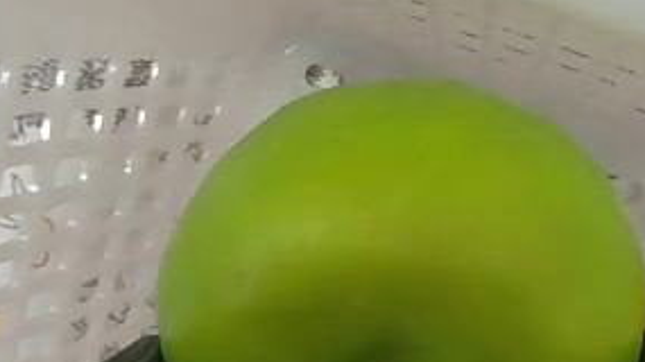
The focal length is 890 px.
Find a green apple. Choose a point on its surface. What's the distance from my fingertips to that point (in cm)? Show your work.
Where the fingertips would meet: at (404, 357), depth ≈ 14.9 cm
Green apple: at (403, 295), depth ≈ 11.6 cm
Forward = object depth − fingertip depth = 11.6 − 14.9 = -3.3 cm
Right of the fingertips ≈ 0.0 cm
Down from the fingertips ≈ -1.2 cm
Straight-line distance = √(forward² + right² + down²) = √((-3.3)² + 0.0² + (-1.2)²) = 3.5 cm
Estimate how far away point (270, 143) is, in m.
0.124
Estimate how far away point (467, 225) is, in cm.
11.6
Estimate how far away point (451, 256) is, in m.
0.115
